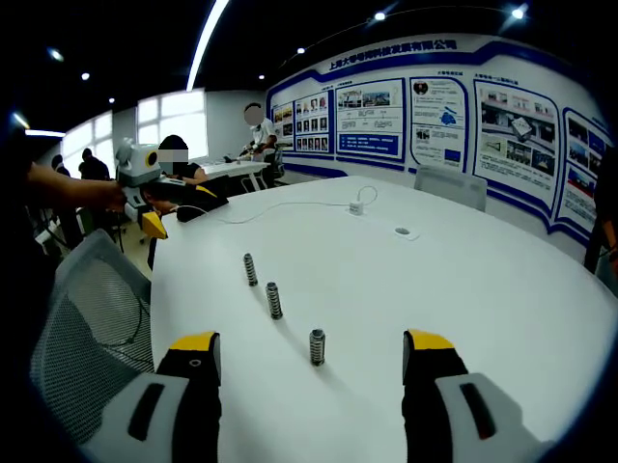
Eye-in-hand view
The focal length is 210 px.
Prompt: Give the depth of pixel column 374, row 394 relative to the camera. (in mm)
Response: 161 millimeters

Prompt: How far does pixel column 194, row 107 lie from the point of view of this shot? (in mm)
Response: 3221 millimeters

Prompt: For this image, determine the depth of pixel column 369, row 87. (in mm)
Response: 1999 millimeters

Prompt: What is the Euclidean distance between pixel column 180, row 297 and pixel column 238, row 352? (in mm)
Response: 164 millimeters

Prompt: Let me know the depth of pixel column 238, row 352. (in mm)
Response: 210 millimeters

